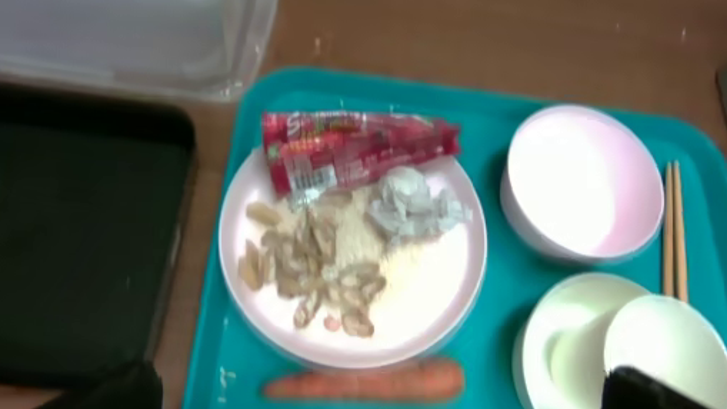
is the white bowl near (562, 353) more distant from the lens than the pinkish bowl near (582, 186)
No
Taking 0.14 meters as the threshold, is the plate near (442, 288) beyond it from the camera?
Yes
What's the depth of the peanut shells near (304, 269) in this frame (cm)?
Around 30.7 centimeters
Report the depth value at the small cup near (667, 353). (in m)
Around 0.258 meters
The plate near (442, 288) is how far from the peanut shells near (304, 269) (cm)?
Around 9.9 centimeters
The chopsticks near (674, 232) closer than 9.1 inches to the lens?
No
